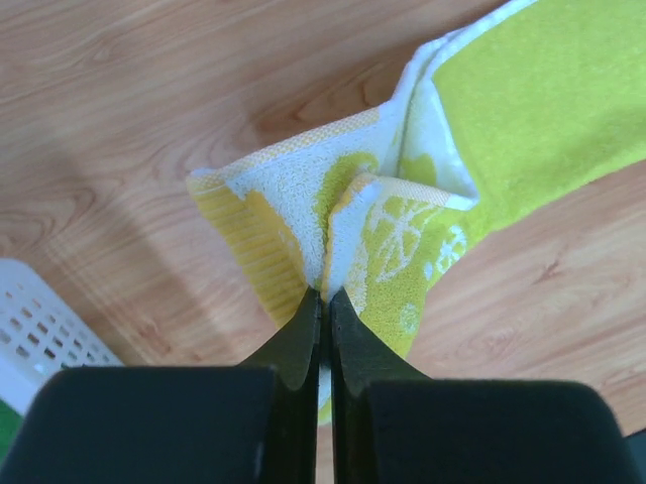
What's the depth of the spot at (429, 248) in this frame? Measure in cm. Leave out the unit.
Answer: 20.5
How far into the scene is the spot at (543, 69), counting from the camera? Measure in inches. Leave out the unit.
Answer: 9.1
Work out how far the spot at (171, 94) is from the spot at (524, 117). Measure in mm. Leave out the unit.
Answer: 207
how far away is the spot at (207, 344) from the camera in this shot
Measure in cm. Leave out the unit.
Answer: 26.9
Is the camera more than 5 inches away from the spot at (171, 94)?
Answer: Yes.
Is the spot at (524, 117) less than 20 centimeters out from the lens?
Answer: No.
